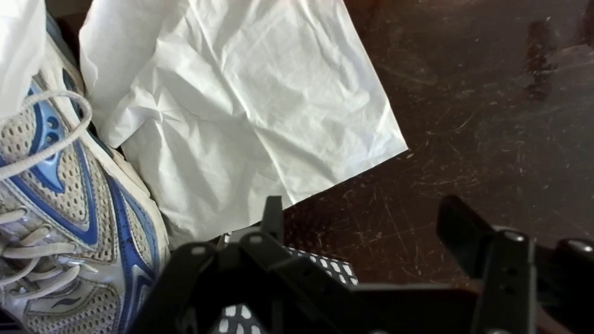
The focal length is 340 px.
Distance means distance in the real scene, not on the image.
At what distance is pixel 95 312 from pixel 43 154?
0.358ft

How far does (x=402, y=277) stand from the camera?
29.1cm

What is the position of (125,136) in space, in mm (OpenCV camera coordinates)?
(-123, -23, 241)

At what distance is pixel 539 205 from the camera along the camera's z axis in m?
0.284

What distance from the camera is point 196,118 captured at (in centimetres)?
24.6

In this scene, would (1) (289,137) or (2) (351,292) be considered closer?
(2) (351,292)

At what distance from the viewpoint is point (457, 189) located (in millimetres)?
278

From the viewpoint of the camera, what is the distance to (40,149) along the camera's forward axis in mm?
184

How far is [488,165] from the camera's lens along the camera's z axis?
0.275m

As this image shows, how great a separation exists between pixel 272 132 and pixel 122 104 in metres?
0.104

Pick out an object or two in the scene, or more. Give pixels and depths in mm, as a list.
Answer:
- creased white paper sheet (250, 111): 244 mm
- dresser (468, 138): 270 mm
- running shoe (93, 208): 208 mm

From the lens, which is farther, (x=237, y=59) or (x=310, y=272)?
(x=237, y=59)

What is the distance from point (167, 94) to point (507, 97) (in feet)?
0.836

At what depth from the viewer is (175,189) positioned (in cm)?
25.7

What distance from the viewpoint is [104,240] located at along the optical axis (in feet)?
0.700

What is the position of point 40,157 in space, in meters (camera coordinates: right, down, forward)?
(-0.134, -0.006, 0.177)

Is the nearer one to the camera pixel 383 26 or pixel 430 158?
pixel 383 26

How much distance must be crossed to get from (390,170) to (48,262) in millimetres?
241
